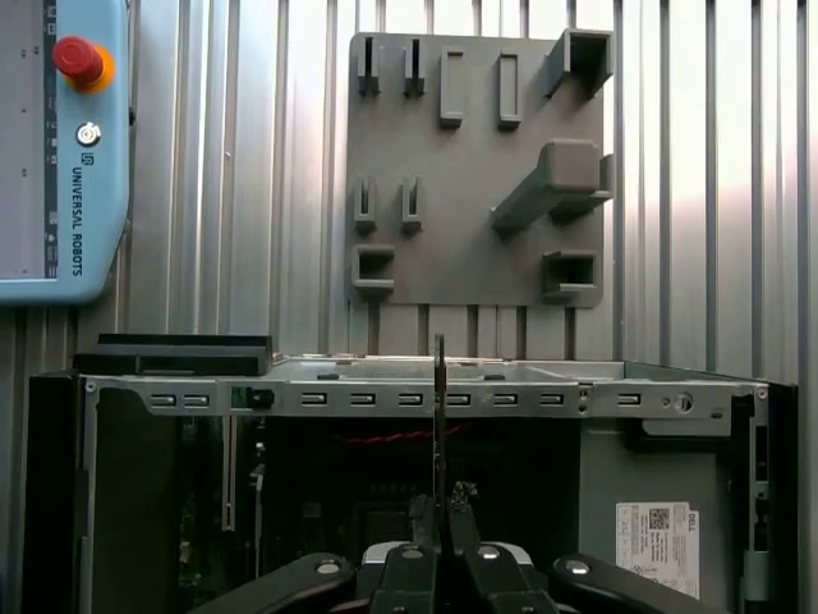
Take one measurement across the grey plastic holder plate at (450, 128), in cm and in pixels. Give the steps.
Actual size ≈ 21.6 cm
Edges: (473, 303), (477, 37)
Size in the image = √((477 - 473)² + (303 - 37)²) = 266 px
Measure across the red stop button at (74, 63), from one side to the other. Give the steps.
Actual size ≈ 2.8 cm
Edges: (64, 74), (92, 46)
Size in the image = √((92 - 64)² + (74 - 46)²) = 40 px
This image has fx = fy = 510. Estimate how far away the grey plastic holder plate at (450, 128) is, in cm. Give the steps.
Distance = focal length · actual size / size in the image = 510 · 21.6 / 266 = 41.4 cm
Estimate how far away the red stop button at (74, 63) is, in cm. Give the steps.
Distance = focal length · actual size / size in the image = 510 · 2.8 / 40 = 35.7 cm
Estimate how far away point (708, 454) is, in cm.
25.2
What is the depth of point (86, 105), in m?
0.367
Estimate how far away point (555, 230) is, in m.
0.407
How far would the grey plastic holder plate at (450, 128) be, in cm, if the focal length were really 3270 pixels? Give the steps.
Distance = focal length · actual size / size in the image = 3270 · 21.6 / 266 = 265.5 cm
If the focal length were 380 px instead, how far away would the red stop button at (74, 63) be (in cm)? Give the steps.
Distance = focal length · actual size / size in the image = 380 · 2.8 / 40 = 26.6 cm
